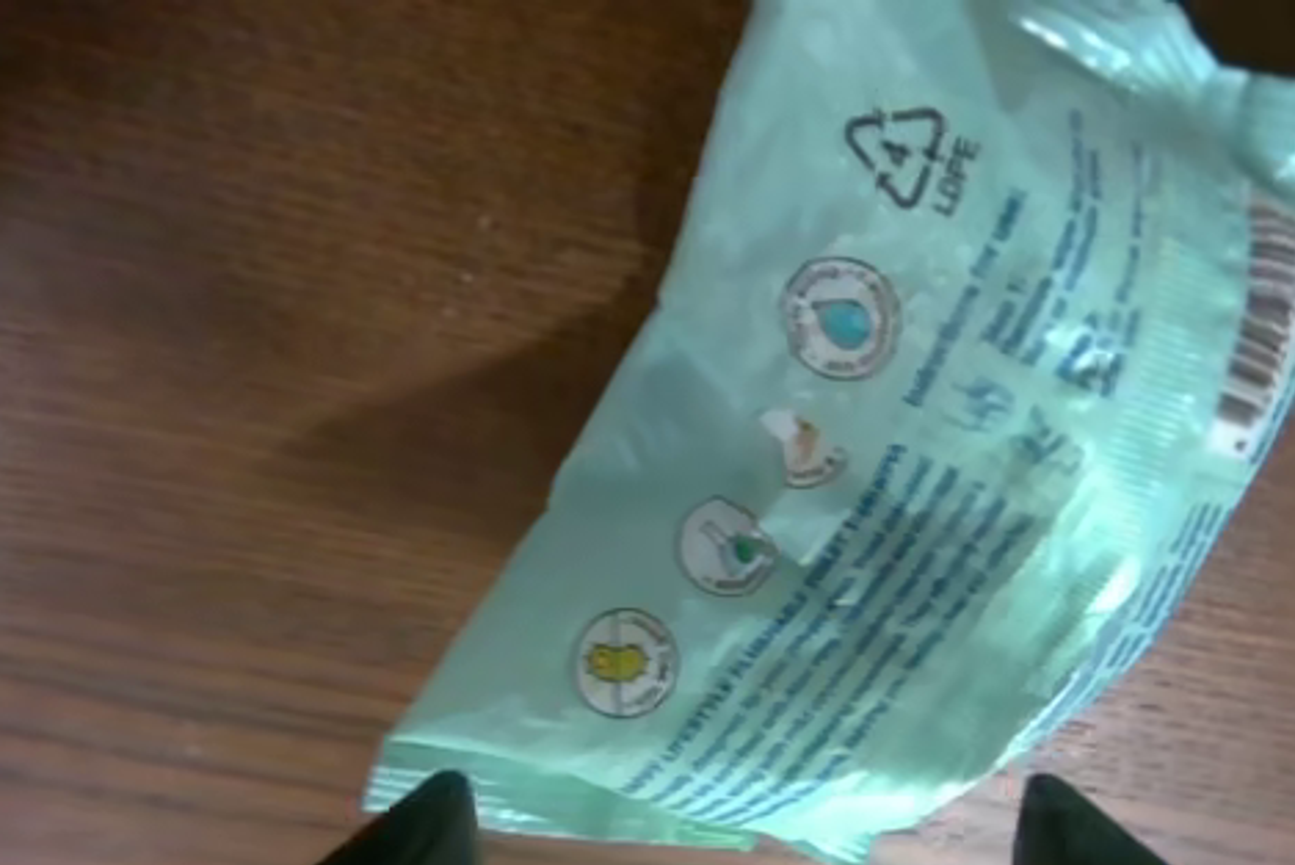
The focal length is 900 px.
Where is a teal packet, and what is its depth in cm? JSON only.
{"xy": [912, 465], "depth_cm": 10.0}
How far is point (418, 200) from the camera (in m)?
0.113
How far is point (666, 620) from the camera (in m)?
0.106
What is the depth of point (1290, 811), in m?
0.170
